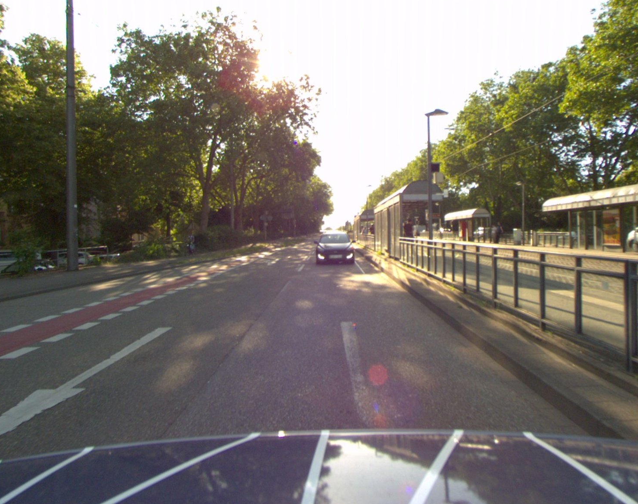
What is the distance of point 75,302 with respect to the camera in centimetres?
1044

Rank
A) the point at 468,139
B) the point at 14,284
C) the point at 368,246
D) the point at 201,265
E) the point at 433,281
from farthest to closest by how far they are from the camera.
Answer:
1. the point at 468,139
2. the point at 368,246
3. the point at 201,265
4. the point at 14,284
5. the point at 433,281

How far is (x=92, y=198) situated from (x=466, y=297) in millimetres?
32661

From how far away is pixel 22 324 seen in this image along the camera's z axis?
26.4ft

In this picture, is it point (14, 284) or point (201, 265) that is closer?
point (14, 284)

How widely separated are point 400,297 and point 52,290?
408 inches

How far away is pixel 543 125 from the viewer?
33.5m

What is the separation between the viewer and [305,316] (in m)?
7.87

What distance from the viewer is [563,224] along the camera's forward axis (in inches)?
2059

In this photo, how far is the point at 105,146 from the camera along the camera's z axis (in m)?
28.4

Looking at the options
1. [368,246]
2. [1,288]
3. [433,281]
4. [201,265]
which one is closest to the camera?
[433,281]

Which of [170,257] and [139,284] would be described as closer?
[139,284]

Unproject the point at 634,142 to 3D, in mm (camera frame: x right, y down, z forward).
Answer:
(21712, -7506, 26307)

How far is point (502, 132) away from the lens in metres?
44.1

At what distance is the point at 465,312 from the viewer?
22.9 feet

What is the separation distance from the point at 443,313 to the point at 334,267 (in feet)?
34.0

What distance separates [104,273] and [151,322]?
34.9 ft

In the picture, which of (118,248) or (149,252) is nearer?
(149,252)

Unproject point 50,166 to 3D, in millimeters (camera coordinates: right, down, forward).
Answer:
(-15935, -5101, 23530)

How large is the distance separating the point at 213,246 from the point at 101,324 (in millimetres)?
24876

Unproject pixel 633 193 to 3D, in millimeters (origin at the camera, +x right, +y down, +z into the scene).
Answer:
(13037, -2418, 15975)

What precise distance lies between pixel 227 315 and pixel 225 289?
145 inches

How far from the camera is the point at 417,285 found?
10.6 m
